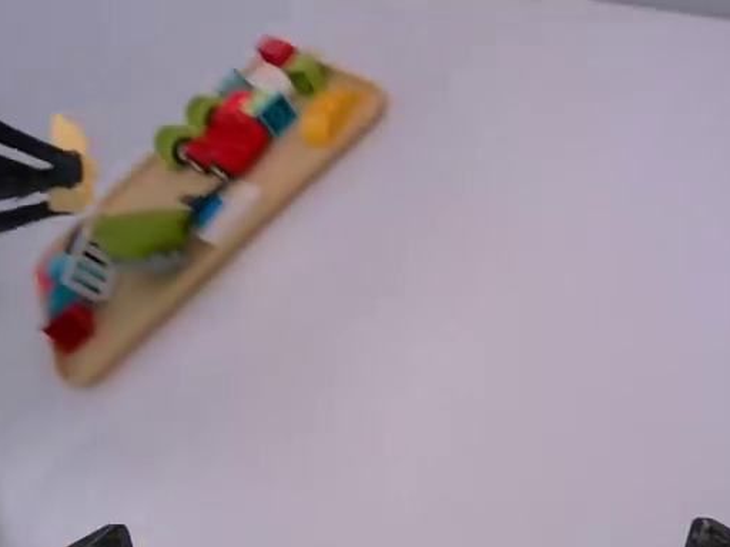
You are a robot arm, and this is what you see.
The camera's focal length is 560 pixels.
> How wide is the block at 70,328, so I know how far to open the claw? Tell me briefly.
Roughly 4.0 cm.
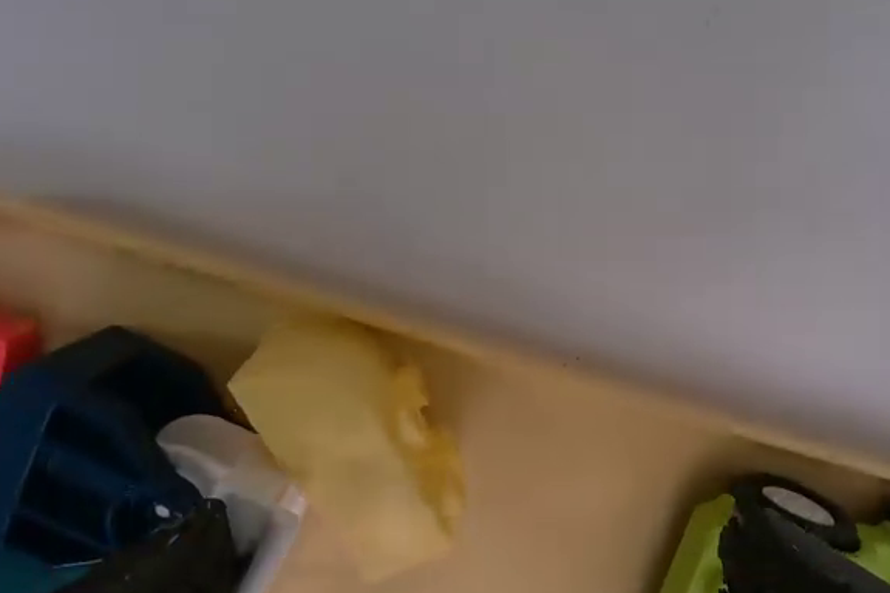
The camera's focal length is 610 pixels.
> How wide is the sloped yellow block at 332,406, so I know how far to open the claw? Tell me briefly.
Roughly 3.1 cm.
